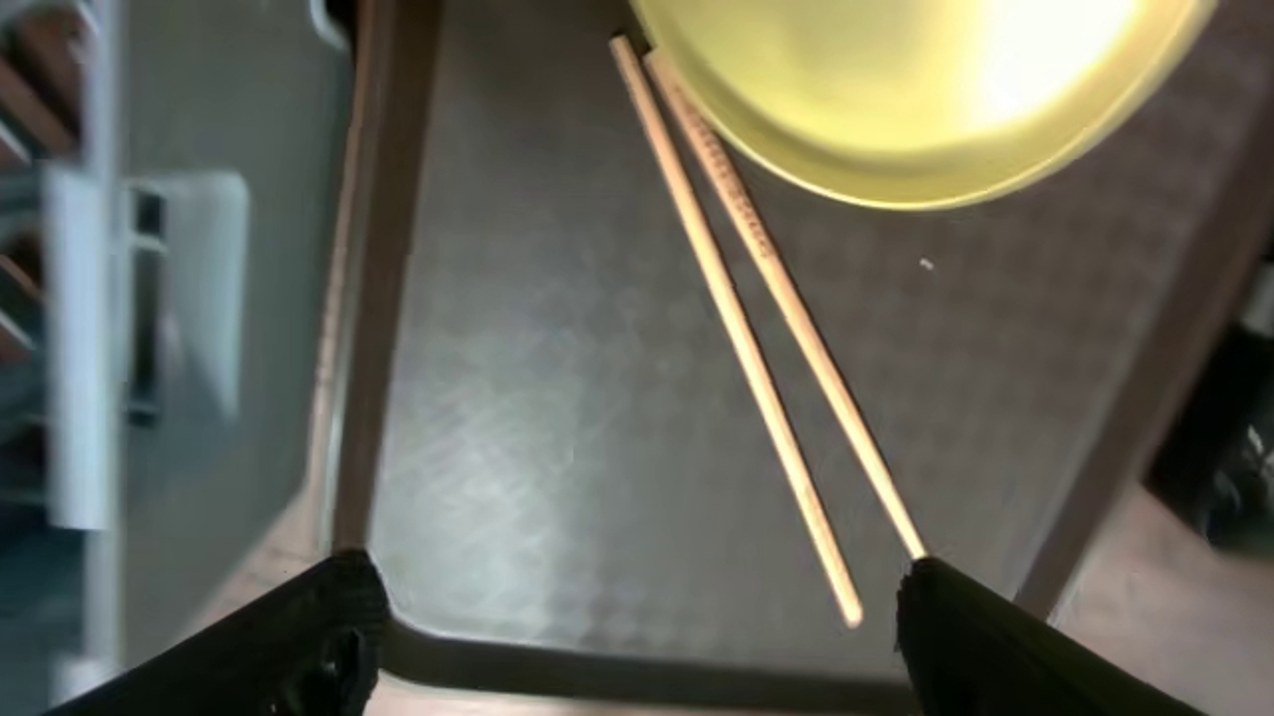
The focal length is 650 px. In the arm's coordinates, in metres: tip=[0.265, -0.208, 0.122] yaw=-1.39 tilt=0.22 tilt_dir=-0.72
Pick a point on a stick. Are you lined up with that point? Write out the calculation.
Stick: pixel (630, 68)
Spot straight below the gripper: (573, 336)
Gap right in the picture ≈ 0.018 m
Gap up in the picture ≈ 0.083 m
Picture right, in the arm's axes = (cos(yaw), sin(yaw)) = (cos(-1.39), sin(-1.39)) = (0.180, -0.984)
Picture up, in the arm's axes = (-sin(yaw), cos(yaw)) = (0.984, 0.180)
Move = gap right * picture right + gap up * picture up = 0.018 * (0.180, -0.984) + 0.083 * (0.984, 0.180) = (0.085, -0.003) m
New position = tip + move = (0.265, -0.208) + (0.085, -0.003) = (0.350, -0.211) m
Distance to move = sqrt(0.085^2 + (-0.003)^2) = 0.085 m
Lined up (within 0.02 m)? 0.085 >= 0.02, so no
